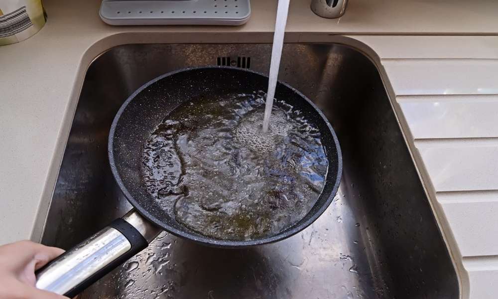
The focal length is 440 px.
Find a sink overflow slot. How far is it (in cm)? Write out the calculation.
Pixel: (234, 62)
Opposite edges: (216, 61), (250, 63)
Size in pixels = sqrt((250 - 216)^2 + (63 - 61)^2) = 34 px
True size ≈ 5.8 cm
Depth = focal length * true size / size in pixels = 440 * 5.8 / 34 = 75.1 cm
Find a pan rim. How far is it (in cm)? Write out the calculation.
Pixel: (207, 239)
Opposite edges: (107, 147), (332, 199)
Size in pixels = sqrt((332 - 107)^2 + (199 - 147)^2) = 231 px
True size ≈ 26.2 cm
Depth = focal length * true size / size in pixels = 440 * 26.2 / 231 = 49.9 cm
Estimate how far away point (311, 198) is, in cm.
56.8
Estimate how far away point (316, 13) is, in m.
0.75
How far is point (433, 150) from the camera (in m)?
0.58
